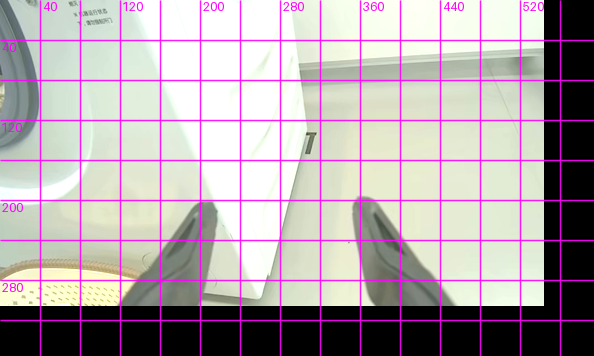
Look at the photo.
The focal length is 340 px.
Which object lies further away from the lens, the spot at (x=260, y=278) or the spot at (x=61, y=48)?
The spot at (x=260, y=278).
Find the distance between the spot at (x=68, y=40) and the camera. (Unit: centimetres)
27.0 cm.
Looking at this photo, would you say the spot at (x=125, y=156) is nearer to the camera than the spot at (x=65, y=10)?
No.
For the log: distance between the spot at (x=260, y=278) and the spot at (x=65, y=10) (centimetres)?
39.9 cm.
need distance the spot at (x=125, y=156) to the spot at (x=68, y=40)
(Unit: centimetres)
12.0 cm.
